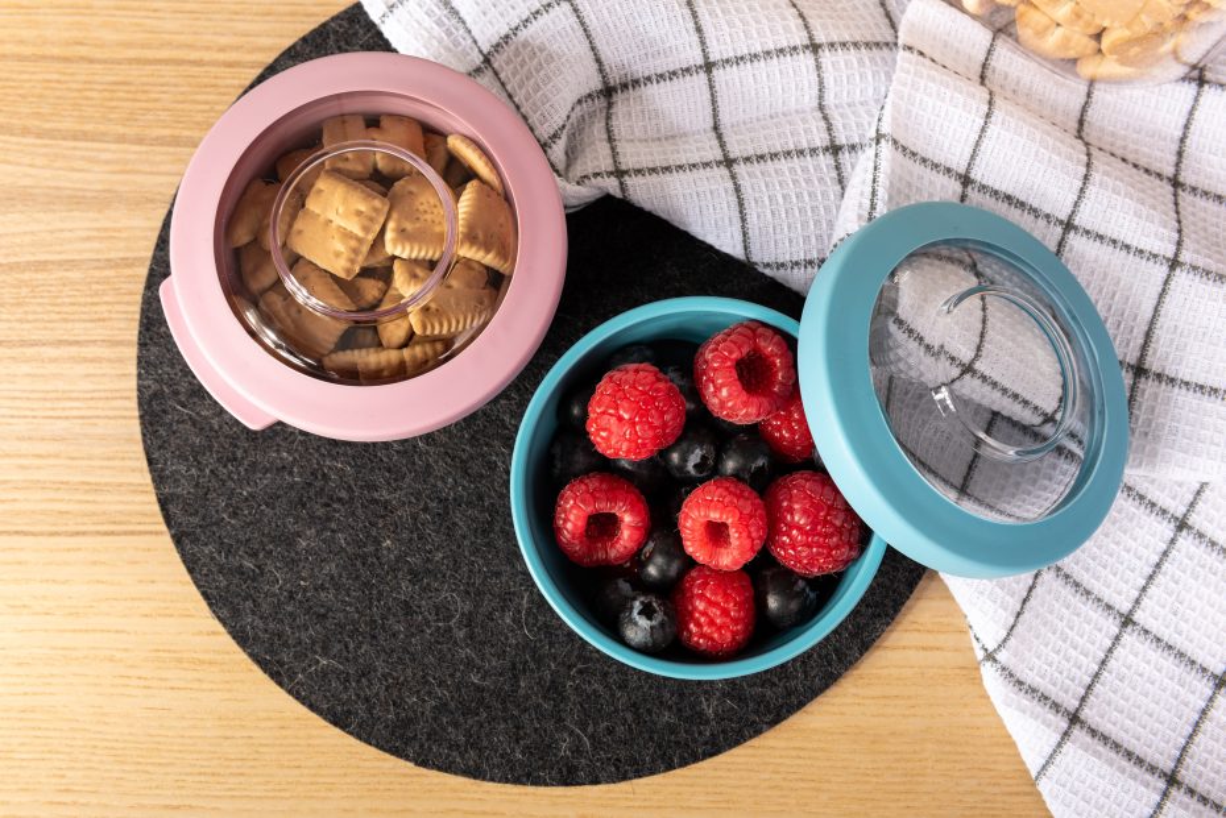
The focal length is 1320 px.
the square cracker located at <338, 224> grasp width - 0.021 m
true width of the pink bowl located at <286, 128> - 0.097 m
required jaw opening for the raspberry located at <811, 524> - 0.022 m
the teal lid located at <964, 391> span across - 0.094 m
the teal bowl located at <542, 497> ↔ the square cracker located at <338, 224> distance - 0.086 m
